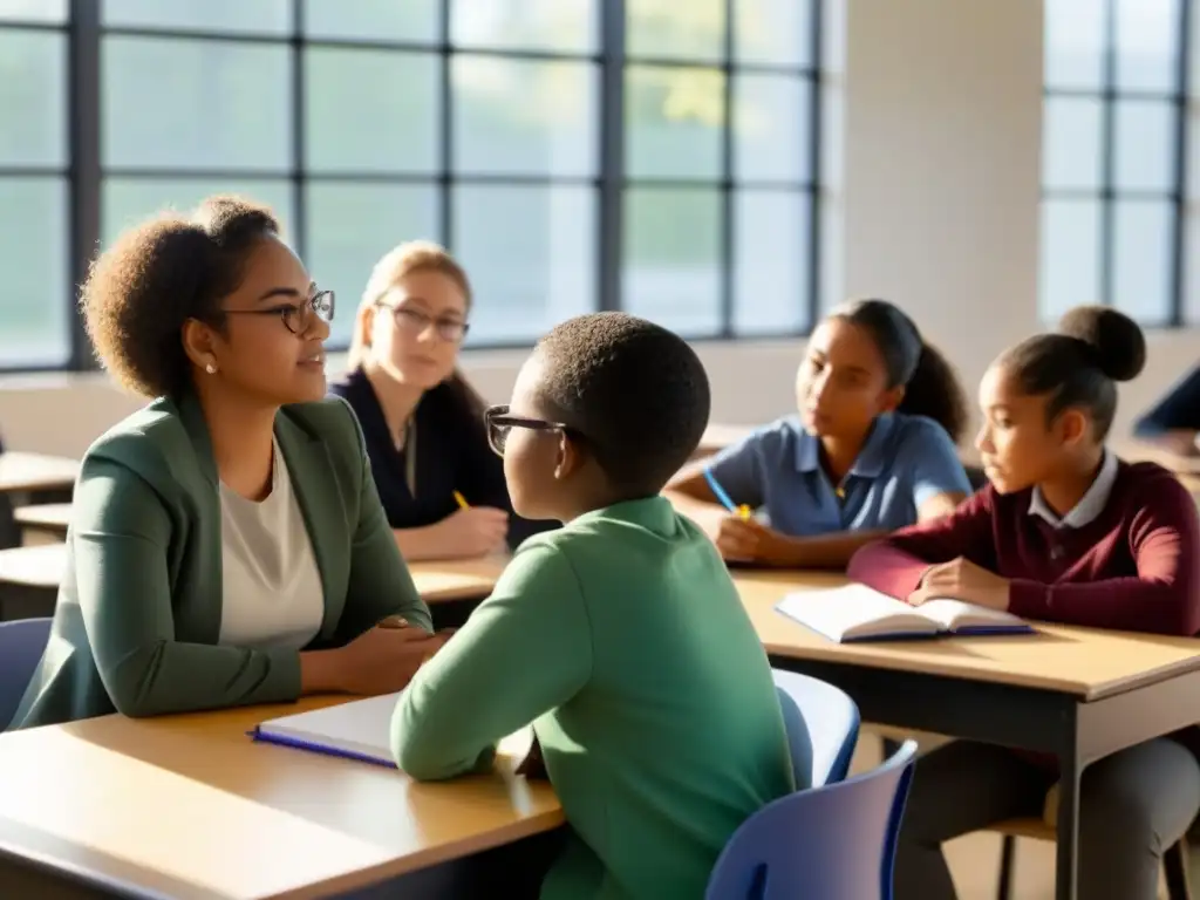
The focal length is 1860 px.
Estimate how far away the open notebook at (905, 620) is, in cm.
273.4
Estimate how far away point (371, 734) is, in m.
1.989
